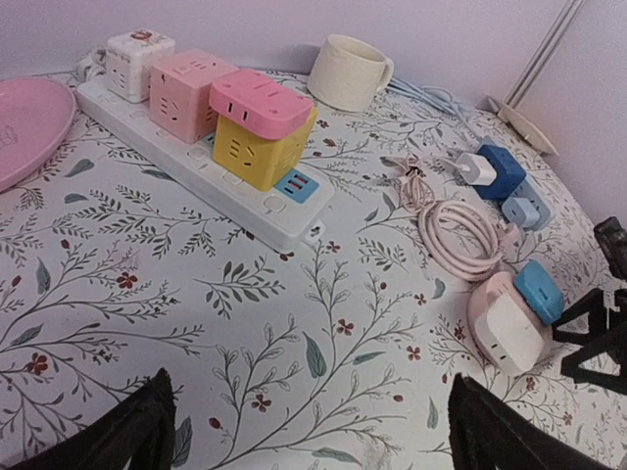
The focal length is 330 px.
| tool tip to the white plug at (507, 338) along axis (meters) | 0.12 |
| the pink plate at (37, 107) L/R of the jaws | left |
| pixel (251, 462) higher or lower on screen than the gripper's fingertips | lower |
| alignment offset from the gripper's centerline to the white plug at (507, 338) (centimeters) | 17 to the right, 10 down |
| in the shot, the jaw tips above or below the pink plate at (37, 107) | below |
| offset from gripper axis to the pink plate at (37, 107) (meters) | 0.31 to the left, 0.10 up |
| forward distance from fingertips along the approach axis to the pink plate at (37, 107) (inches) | 10 |
